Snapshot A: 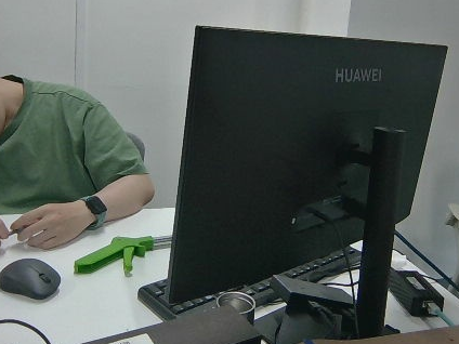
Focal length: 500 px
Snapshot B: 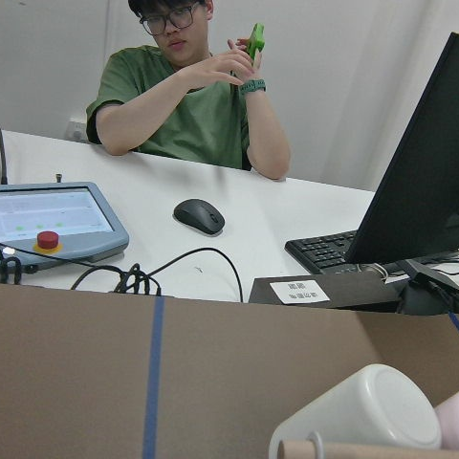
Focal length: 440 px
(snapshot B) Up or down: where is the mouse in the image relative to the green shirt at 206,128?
down

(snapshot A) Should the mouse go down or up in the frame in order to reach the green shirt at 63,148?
up

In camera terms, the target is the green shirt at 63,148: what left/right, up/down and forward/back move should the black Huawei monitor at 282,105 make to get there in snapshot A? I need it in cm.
left: 48.8 centimeters, down: 9.3 centimeters, forward: 62.0 centimeters

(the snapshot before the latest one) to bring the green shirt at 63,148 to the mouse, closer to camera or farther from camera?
closer

